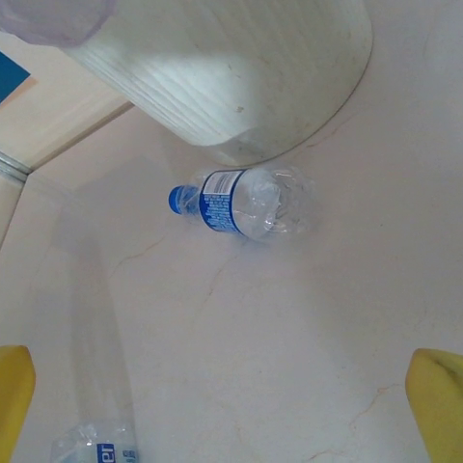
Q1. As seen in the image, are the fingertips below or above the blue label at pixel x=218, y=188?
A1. below

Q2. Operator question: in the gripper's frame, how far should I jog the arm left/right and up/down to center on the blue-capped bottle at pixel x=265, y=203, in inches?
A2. right 1.3 inches, then down 1.3 inches

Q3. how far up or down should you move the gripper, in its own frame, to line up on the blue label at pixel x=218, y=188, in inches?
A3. down 1.4 inches

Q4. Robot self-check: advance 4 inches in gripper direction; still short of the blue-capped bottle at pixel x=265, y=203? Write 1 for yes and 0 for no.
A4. 1

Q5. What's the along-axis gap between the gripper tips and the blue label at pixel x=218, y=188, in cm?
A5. 22.4 centimetres

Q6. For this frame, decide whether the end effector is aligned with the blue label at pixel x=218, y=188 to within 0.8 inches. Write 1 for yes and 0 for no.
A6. 0

